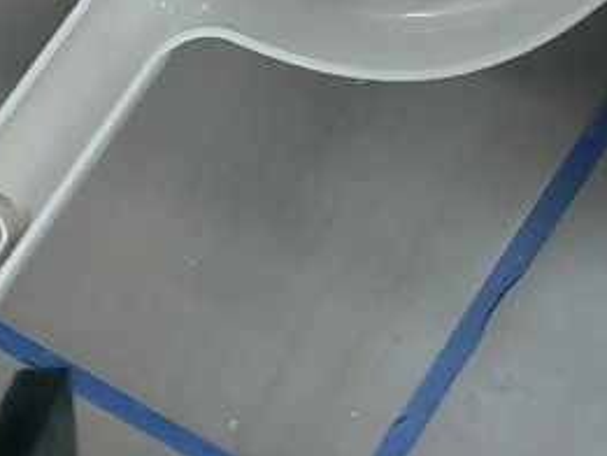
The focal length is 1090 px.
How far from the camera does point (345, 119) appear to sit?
1.222 ft

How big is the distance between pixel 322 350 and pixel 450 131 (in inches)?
3.63

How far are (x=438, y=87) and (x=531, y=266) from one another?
0.232 ft

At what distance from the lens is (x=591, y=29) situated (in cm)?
35.5

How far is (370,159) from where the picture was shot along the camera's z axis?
37.6 cm

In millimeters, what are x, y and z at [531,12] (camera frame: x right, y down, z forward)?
(70, -66, 328)

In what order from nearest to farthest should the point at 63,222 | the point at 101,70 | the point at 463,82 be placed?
the point at 101,70 < the point at 463,82 < the point at 63,222

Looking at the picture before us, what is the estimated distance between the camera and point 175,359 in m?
0.405

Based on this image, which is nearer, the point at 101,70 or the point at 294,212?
the point at 101,70

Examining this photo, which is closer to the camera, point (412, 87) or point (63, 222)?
point (412, 87)

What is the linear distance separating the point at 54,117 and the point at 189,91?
2.97 inches

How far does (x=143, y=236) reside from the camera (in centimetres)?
39.3

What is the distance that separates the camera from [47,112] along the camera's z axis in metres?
0.308

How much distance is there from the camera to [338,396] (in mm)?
402

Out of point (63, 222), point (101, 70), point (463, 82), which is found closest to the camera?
point (101, 70)

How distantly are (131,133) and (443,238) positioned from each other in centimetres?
11.5

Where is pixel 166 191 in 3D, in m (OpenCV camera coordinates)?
(-0.049, -0.013, 0.387)

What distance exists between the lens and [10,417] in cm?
13.3

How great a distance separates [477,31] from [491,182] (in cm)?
5.9

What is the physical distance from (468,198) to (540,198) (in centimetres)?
2.4

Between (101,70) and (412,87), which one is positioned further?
(412,87)

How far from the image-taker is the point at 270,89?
1.222 ft

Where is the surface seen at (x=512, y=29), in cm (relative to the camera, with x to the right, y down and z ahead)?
(6.3, -6.0, 32.5)
